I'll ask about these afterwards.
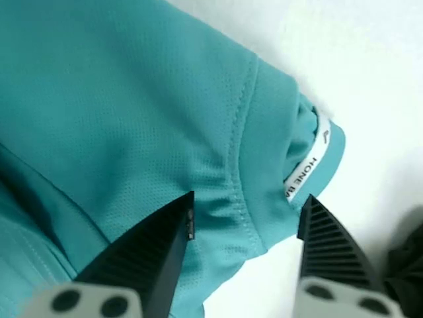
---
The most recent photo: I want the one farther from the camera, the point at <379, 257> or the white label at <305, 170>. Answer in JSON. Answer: {"result": "point at <379, 257>"}
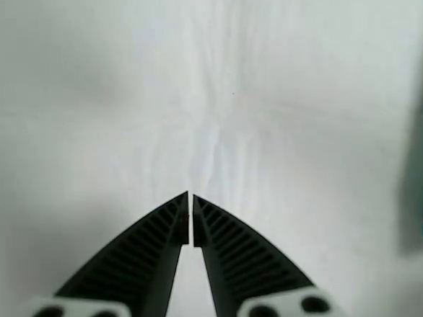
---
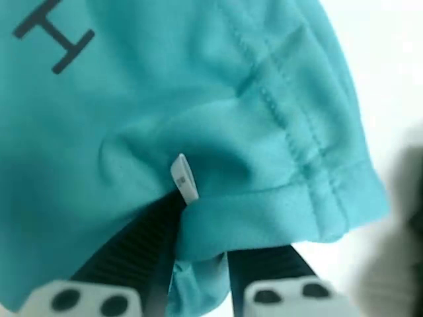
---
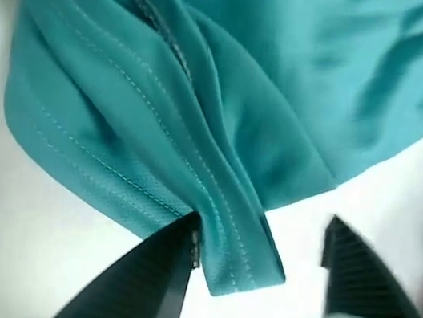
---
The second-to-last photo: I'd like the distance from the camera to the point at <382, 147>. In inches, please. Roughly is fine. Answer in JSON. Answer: {"result_in": 5}
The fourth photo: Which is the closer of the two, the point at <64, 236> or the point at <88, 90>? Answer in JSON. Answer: {"result": "point at <88, 90>"}
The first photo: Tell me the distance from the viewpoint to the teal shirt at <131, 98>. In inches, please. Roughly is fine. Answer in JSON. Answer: {"result_in": 5}
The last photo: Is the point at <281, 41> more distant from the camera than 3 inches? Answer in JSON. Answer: {"result": true}
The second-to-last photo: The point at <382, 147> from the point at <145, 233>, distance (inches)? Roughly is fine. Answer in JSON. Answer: {"result_in": 4}
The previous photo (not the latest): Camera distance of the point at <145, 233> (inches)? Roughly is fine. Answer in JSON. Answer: {"result_in": 4}
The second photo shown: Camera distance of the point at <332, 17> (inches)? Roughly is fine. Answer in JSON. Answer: {"result_in": 7}
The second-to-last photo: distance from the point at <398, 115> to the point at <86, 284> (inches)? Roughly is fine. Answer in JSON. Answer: {"result_in": 5}
